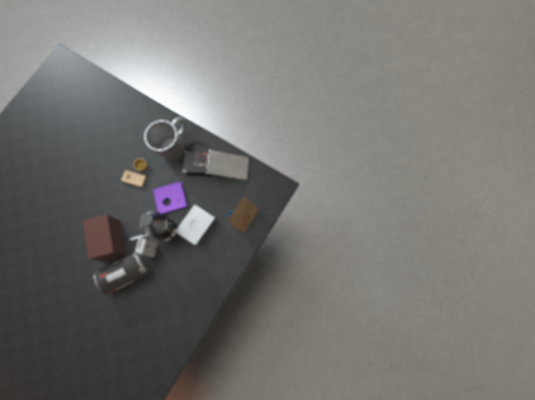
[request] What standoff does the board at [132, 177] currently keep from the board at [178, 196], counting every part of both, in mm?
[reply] 37
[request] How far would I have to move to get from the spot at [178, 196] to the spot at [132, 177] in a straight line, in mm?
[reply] 145
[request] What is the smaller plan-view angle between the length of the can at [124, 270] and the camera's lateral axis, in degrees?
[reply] 26
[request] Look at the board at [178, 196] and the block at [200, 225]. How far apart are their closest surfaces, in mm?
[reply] 24
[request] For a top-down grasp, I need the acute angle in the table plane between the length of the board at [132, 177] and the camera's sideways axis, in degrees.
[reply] 18
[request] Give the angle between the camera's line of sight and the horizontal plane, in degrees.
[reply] 76
